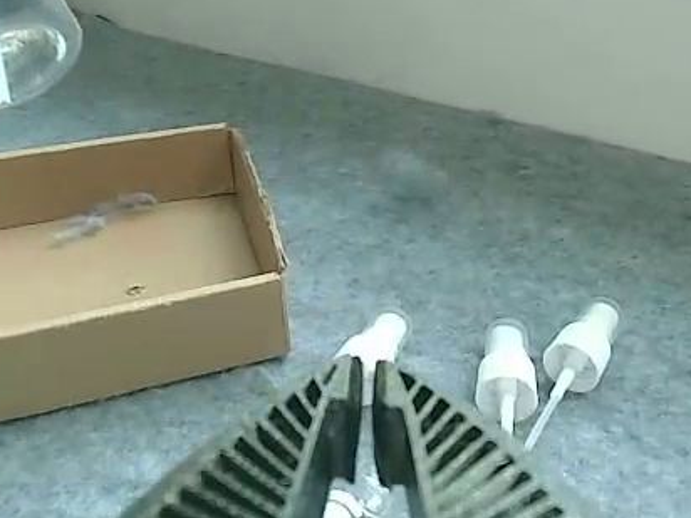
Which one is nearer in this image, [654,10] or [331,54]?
[654,10]

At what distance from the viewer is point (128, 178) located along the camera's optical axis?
0.411 metres

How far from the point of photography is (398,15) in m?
0.517

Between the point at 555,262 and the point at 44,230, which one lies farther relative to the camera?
the point at 44,230

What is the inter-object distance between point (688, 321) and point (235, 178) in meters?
0.244

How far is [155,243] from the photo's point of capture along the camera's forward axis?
391mm

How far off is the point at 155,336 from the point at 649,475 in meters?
0.184

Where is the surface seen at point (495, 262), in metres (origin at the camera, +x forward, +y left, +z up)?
(0.366, -0.074, -0.002)

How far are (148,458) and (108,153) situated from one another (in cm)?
18.3

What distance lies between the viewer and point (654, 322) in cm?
32.3

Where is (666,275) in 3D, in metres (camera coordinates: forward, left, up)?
(0.351, -0.154, -0.008)

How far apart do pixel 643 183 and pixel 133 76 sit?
1.265 ft

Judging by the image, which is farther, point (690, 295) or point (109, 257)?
point (109, 257)

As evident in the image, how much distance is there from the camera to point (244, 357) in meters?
0.308

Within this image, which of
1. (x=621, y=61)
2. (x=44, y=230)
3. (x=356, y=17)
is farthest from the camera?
(x=356, y=17)

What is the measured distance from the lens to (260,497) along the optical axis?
0.319 ft

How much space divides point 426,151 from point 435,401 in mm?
366

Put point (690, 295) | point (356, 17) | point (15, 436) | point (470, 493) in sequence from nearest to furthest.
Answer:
point (470, 493) < point (15, 436) < point (690, 295) < point (356, 17)

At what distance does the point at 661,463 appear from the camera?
26.1 cm

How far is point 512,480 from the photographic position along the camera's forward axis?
9.6cm

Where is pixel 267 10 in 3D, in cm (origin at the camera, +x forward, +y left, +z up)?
(58.7, 6.0, 19.2)

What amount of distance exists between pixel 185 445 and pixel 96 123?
30.8 cm

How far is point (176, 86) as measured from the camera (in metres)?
0.572
